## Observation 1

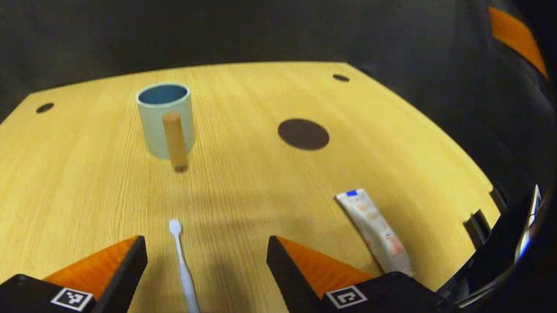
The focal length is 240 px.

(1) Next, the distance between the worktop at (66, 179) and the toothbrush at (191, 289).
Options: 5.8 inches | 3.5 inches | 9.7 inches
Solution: 9.7 inches
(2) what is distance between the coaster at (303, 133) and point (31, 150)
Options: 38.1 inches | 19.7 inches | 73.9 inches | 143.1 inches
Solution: 19.7 inches
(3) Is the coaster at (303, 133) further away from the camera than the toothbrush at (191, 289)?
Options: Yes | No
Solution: Yes
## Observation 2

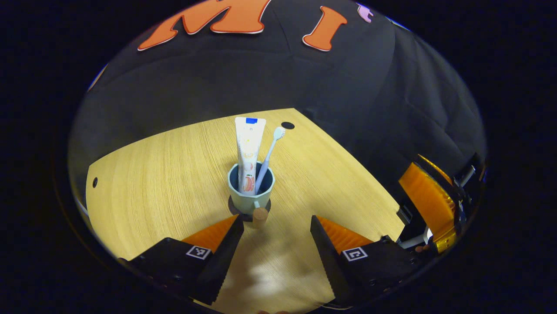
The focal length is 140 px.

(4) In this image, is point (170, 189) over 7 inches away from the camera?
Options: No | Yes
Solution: Yes
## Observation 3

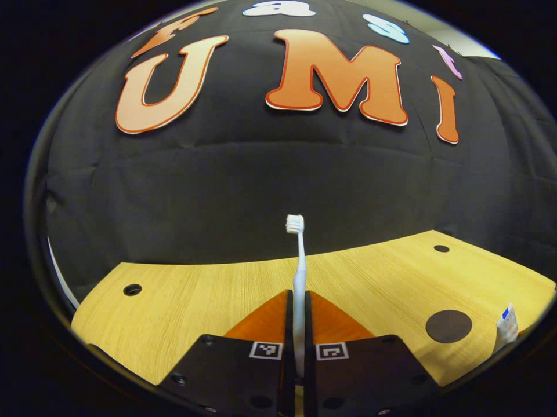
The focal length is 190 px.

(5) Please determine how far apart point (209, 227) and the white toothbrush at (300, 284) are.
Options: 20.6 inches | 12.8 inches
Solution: 12.8 inches
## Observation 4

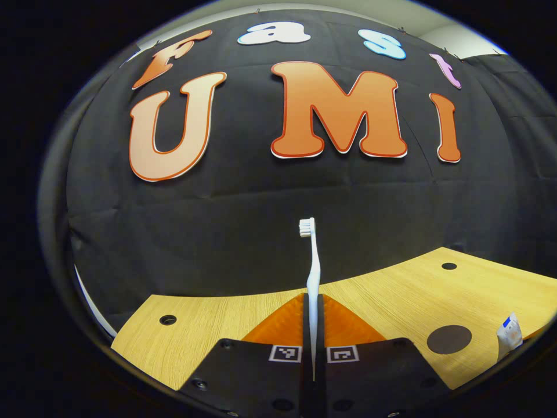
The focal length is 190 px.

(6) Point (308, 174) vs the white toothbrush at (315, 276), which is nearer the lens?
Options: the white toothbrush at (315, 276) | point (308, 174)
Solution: the white toothbrush at (315, 276)
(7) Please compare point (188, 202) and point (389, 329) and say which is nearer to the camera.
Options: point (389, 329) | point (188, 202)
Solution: point (389, 329)
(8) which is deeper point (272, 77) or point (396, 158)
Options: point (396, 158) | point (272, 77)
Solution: point (396, 158)
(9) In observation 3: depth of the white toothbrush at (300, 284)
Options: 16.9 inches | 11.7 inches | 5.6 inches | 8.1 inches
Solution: 5.6 inches
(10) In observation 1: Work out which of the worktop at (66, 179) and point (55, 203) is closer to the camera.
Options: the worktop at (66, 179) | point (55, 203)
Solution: point (55, 203)
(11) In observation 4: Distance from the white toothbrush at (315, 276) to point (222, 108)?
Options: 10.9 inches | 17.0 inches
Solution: 17.0 inches
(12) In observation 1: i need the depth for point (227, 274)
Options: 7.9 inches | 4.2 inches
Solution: 7.9 inches
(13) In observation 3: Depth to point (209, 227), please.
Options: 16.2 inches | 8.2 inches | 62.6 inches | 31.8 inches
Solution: 16.2 inches
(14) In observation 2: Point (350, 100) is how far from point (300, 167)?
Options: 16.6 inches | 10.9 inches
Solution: 16.6 inches
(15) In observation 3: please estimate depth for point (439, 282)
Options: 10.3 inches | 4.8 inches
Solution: 10.3 inches
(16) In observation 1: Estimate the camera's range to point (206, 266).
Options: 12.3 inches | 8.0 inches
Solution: 8.0 inches
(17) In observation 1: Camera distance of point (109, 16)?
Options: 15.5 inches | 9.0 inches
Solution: 15.5 inches
